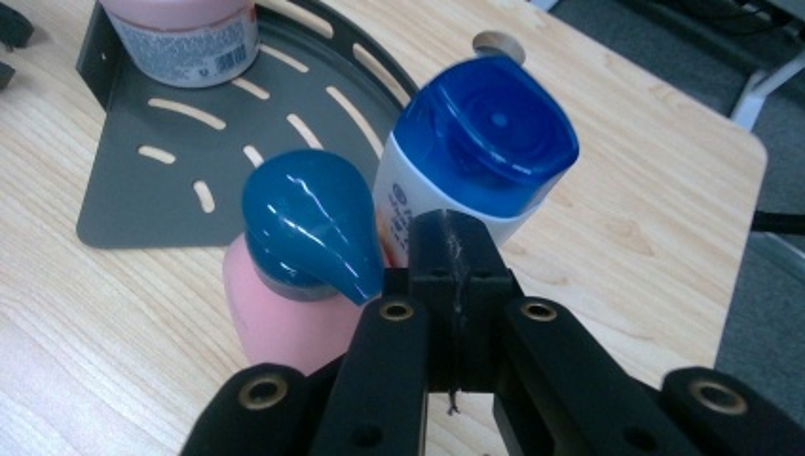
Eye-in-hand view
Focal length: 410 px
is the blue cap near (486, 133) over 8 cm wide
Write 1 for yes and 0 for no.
0
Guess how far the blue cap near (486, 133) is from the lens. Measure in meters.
0.103
